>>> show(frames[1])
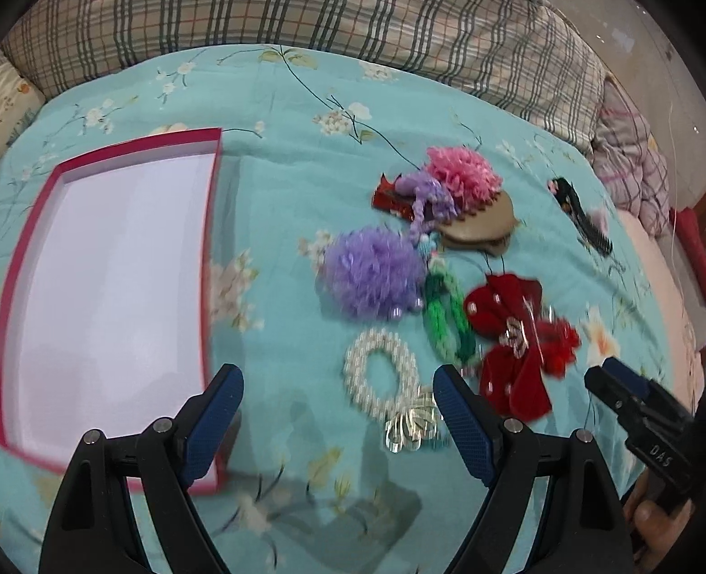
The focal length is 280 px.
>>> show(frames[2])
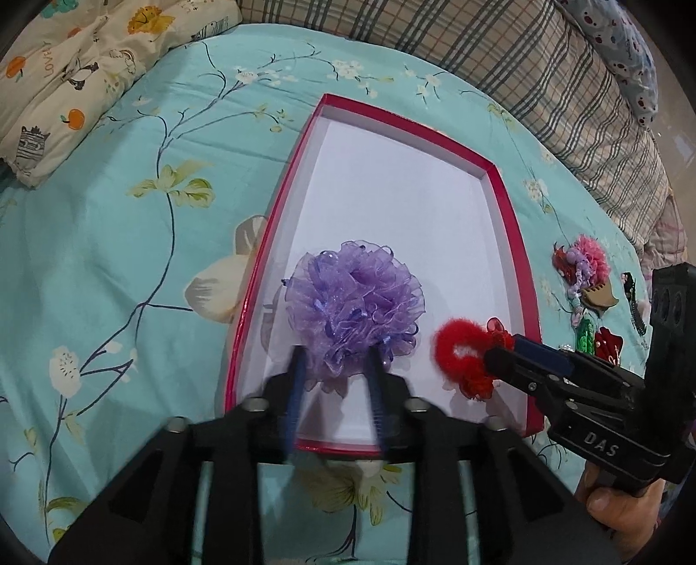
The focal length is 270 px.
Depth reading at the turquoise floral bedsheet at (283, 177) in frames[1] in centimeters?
The camera is 24 cm from the turquoise floral bedsheet at (283, 177) in frames[1].
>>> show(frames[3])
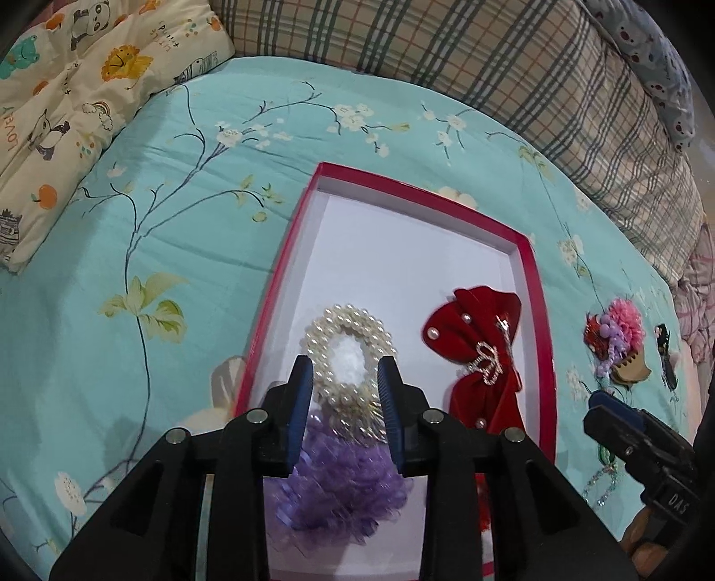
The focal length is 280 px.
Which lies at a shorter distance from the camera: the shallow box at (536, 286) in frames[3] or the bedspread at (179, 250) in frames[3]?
the bedspread
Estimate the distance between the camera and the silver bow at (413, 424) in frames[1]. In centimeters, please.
I'd estimate 17 cm.
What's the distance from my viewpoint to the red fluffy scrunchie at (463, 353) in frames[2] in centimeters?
I'd say 16 cm.
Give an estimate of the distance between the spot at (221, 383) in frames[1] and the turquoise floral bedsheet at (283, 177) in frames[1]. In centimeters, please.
Roughly 20 cm.
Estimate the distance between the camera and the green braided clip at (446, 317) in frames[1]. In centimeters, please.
Its depth is about 21 cm.
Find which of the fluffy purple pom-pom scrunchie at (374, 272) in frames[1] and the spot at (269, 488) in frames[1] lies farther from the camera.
It would be the fluffy purple pom-pom scrunchie at (374, 272) in frames[1].
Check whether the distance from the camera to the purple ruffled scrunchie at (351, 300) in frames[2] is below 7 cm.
No.
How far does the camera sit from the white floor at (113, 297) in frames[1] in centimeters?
It's about 15 cm away.
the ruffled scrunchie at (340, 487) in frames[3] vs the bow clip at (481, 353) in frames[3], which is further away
The bow clip.
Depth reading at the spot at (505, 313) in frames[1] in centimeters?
20 cm from the camera.
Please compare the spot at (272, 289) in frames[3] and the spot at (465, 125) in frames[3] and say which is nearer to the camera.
The spot at (272, 289) in frames[3], by the look of it.
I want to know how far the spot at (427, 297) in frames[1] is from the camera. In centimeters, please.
The camera is 21 cm from the spot at (427, 297) in frames[1].
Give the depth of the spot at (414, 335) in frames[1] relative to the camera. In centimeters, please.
About 21 cm.
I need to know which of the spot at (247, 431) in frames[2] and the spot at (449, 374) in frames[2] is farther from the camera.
Looks like the spot at (449, 374) in frames[2].
